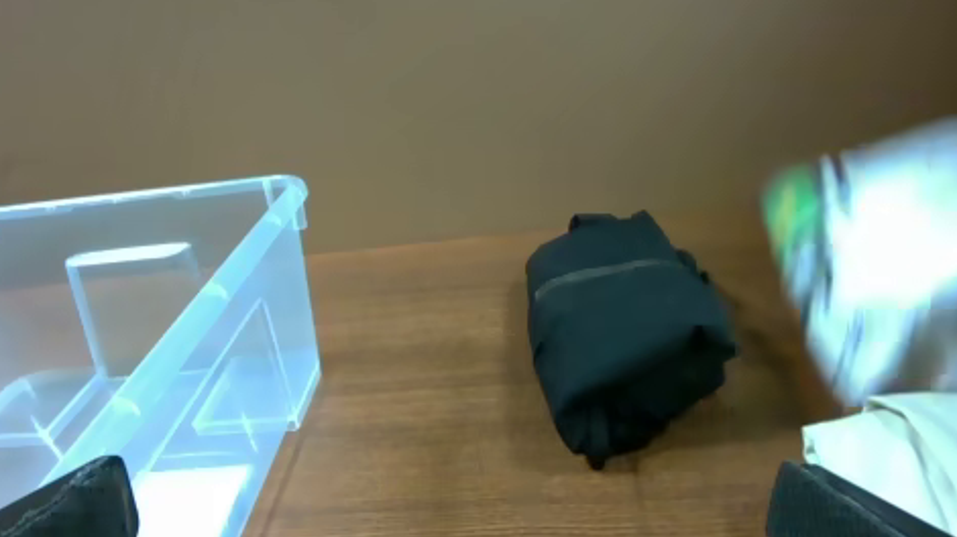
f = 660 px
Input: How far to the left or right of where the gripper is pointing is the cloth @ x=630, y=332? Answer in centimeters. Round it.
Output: Just about 8 centimeters right.
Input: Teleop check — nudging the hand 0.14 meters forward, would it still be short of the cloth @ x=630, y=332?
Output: Yes
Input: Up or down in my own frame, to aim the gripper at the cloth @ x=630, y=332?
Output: Shift down.
